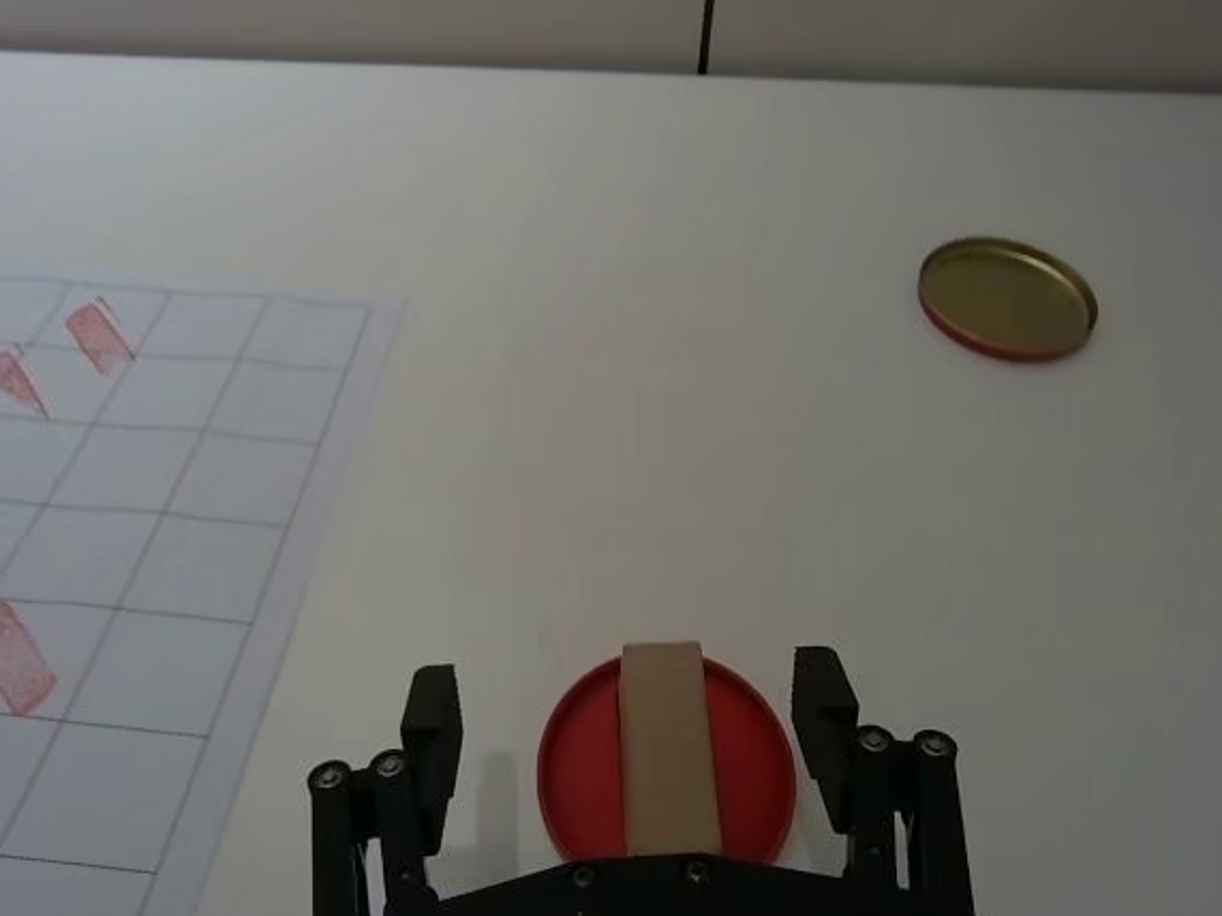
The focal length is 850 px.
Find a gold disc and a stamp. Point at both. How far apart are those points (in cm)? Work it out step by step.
Gold disc: at (1009, 300), depth ≈ 30.3 cm
Stamp: at (668, 743), depth ≈ 18.0 cm
Gap in the image plane ≈ 17.8 cm
Depth gap = 30.3 − 18.0 = 12.3 cm
Straight-line distance = √(gap in the image plane² + depth gap²) = √(17.8² + 12.3²) = 21.6 cm
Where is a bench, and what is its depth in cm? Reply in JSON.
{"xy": [628, 444], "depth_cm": 27.0}
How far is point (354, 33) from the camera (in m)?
0.392
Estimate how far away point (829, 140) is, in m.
0.354
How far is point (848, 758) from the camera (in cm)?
14.7
